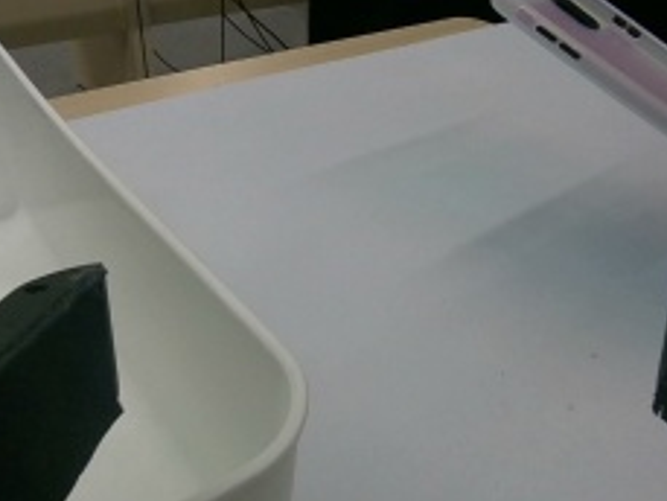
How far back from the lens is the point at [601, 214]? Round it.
The camera is 37 centimetres from the point at [601, 214].
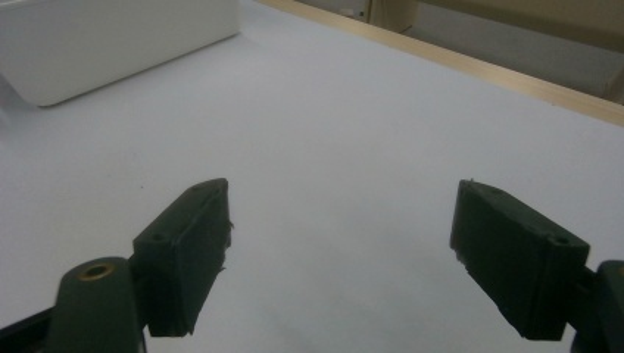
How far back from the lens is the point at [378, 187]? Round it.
The camera is 25 centimetres from the point at [378, 187].
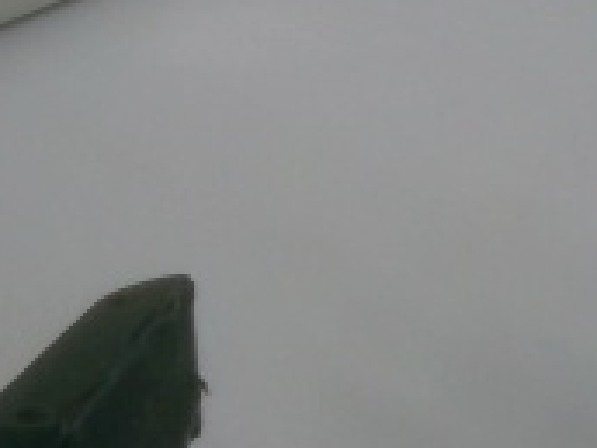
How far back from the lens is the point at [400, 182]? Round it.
The camera is 29 centimetres from the point at [400, 182].
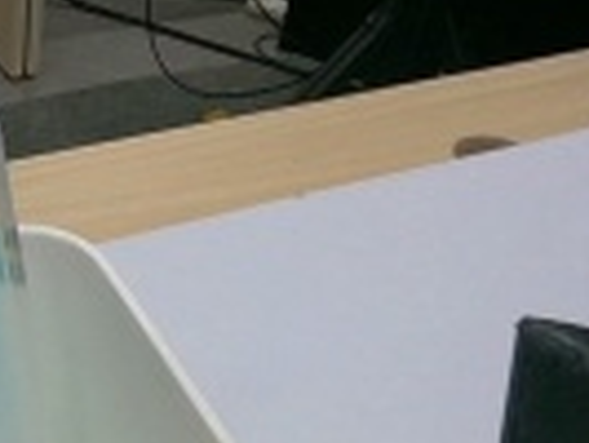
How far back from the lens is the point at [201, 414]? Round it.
The camera is 20 centimetres from the point at [201, 414].
